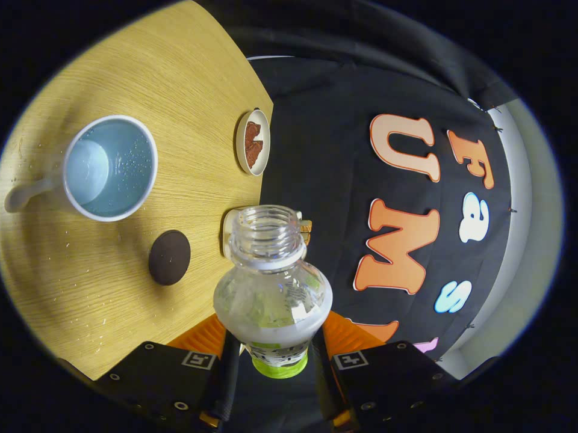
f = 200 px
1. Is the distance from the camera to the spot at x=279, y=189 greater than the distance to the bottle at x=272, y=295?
Yes.
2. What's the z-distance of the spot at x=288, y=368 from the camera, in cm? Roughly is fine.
It's 13 cm away.
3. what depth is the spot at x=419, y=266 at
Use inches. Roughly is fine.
The depth is 24 in.
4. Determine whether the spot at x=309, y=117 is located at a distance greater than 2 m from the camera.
No.
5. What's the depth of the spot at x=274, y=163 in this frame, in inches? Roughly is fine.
I'd estimate 28 in.
